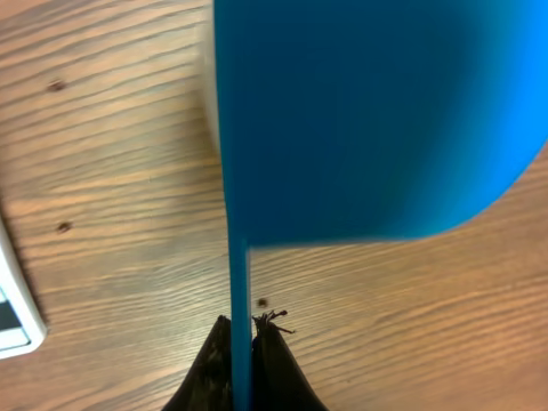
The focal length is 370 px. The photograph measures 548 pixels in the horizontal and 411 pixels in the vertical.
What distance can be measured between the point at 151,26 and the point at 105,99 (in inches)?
2.13

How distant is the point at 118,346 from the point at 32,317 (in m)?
0.066

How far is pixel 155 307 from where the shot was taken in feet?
0.916

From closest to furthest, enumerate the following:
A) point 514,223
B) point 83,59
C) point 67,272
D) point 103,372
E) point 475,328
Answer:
point 83,59 < point 67,272 < point 103,372 < point 514,223 < point 475,328

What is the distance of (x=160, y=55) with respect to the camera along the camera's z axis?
0.231m

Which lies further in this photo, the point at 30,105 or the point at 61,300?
the point at 61,300

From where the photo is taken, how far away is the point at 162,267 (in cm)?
27.1

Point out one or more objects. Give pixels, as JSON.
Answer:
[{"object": "blue scoop", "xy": [384, 114]}]

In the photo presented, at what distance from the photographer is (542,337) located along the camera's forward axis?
36.3 centimetres

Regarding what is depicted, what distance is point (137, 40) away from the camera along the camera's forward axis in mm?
226

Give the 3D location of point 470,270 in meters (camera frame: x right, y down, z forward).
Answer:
(0.169, 0.055, 0.325)

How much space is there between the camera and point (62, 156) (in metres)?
0.236

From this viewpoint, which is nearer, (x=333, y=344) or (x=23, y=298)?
(x=23, y=298)

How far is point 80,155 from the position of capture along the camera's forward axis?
0.238 metres

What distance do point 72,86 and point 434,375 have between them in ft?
1.258

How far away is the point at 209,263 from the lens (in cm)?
27.7

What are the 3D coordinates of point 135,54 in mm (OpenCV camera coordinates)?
(-88, -95, 228)

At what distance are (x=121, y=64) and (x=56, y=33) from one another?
0.133 ft
